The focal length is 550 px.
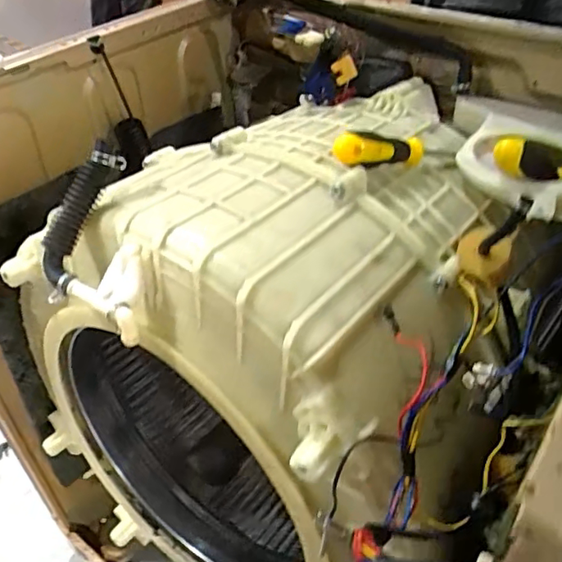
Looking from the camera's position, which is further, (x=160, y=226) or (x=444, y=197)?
(x=444, y=197)

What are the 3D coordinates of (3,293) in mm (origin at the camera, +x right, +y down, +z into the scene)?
(-310, 14, 614)

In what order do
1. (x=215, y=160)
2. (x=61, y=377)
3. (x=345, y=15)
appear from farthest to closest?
(x=345, y=15), (x=61, y=377), (x=215, y=160)

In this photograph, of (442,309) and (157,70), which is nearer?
(442,309)

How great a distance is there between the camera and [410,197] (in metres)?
0.502

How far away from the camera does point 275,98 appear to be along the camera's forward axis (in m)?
0.830

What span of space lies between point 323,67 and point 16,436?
0.647m

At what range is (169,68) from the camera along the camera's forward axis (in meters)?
0.724

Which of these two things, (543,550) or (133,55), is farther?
(133,55)

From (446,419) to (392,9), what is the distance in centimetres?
48.5

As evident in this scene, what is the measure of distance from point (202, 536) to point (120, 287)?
1.231 ft

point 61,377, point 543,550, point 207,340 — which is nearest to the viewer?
point 543,550

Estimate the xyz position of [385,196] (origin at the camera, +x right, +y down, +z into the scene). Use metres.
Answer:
(0.092, -0.075, 0.483)

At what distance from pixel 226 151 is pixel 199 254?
16.6 centimetres

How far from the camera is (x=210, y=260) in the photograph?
0.386 metres

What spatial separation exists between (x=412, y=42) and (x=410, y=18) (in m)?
0.031

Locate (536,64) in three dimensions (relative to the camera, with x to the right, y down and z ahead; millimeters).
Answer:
(285, -242, 613)

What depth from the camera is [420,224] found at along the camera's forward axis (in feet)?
1.588

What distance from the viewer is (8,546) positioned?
0.972 meters

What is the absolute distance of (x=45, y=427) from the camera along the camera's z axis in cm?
76.7

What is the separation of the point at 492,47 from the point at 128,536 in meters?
0.739

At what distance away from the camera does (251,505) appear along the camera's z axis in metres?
0.761

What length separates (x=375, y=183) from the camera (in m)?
0.487
